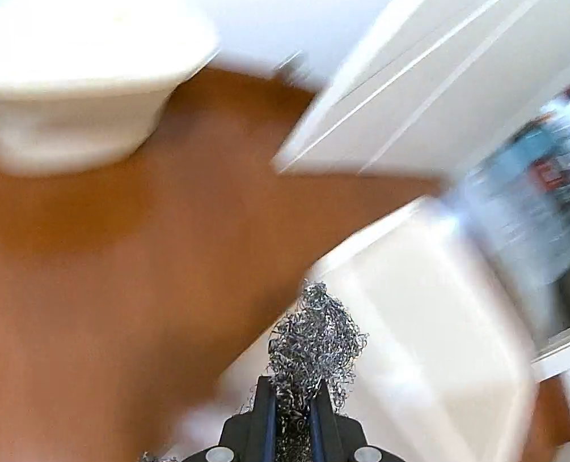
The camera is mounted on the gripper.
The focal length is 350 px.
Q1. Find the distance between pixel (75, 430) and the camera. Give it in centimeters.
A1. I'd say 26.3 cm.

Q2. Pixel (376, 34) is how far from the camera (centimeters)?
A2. Close to 53.3 cm.

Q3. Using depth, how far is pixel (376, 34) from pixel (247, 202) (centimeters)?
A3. Around 37.6 cm.

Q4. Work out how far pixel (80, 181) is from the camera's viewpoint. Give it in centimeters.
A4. I'd estimate 44.4 cm.

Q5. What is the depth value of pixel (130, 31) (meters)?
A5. Roughly 0.451 m.

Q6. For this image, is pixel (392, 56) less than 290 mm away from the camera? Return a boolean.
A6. False

